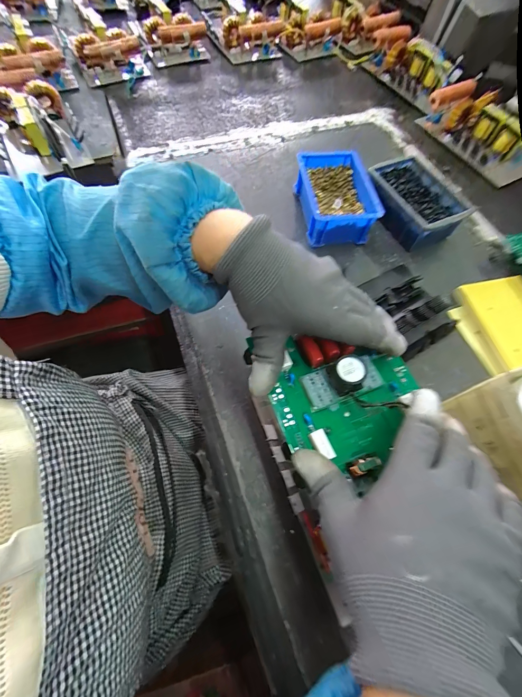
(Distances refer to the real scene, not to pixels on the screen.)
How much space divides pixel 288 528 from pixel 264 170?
0.55m

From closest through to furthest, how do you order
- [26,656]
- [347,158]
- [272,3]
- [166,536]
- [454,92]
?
[26,656] → [166,536] → [347,158] → [454,92] → [272,3]

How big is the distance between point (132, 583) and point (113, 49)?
2.902 ft

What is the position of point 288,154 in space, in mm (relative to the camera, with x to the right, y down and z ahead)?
(52, -365, 573)

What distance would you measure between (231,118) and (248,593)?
0.77 metres

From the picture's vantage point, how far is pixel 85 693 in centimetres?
16.7

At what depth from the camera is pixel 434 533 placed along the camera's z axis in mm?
157

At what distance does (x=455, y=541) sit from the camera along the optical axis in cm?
15.5

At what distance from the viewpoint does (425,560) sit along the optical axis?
149 millimetres

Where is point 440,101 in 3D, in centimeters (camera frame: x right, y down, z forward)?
(36.6, -50.3, 62.1)

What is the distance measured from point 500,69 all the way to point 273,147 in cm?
71.7

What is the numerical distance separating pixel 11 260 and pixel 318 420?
0.845ft

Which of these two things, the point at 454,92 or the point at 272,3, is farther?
the point at 272,3

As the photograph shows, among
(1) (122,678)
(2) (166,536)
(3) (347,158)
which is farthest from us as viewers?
(3) (347,158)

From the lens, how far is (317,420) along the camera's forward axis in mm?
247

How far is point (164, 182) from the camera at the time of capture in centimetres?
20.0

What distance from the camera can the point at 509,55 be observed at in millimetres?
786

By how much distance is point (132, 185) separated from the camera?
20.2 cm

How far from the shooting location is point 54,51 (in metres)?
0.59

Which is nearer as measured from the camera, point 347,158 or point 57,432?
point 57,432

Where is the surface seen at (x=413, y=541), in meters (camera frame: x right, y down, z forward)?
(0.078, 0.098, 0.155)

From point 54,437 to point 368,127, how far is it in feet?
2.50

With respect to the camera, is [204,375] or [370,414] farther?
[204,375]
